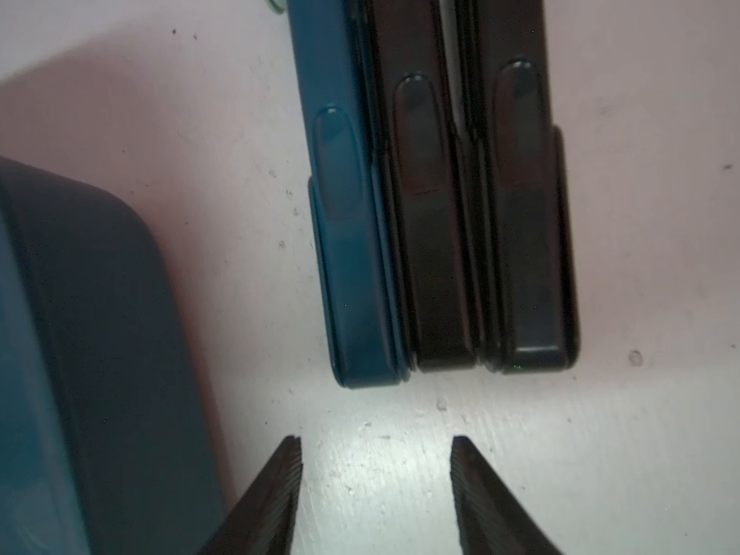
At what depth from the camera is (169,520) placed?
0.111m

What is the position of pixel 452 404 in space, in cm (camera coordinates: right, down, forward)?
(3.5, 5.1, 13.3)

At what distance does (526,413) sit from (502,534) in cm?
7.1

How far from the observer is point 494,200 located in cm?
9.7

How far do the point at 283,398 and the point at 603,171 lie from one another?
163mm

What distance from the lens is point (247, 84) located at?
0.472 ft

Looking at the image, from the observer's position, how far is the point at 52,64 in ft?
0.538

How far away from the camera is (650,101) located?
11.4cm

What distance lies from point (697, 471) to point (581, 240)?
9.3 centimetres

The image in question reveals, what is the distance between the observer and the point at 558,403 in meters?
0.125

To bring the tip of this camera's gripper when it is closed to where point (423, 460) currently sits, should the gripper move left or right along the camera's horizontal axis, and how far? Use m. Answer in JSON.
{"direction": "right", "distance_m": 0.021}

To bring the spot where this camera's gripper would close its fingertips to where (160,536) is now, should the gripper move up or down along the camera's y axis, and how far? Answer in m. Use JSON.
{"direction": "down", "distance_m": 0.031}

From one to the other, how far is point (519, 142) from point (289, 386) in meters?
0.131

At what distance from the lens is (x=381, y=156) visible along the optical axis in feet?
0.348

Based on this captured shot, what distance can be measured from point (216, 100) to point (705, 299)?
0.218 meters

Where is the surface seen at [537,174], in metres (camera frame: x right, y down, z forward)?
(0.051, -0.029, 0.093)

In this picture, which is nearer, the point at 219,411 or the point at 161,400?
the point at 161,400

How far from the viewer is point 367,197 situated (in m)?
0.105

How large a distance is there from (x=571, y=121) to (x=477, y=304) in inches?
3.12

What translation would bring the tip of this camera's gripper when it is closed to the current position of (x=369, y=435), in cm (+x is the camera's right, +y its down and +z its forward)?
(-0.3, 1.6, 4.5)

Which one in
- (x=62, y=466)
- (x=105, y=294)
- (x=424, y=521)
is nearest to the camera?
(x=62, y=466)

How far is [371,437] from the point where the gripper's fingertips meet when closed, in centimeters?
4.8

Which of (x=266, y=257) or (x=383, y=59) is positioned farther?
(x=266, y=257)

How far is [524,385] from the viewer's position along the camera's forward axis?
127mm

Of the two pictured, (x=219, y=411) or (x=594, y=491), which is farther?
(x=219, y=411)

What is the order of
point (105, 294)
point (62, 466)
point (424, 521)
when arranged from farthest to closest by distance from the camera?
point (424, 521) → point (105, 294) → point (62, 466)

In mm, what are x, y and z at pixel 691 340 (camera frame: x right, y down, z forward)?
(122, 22, 115)
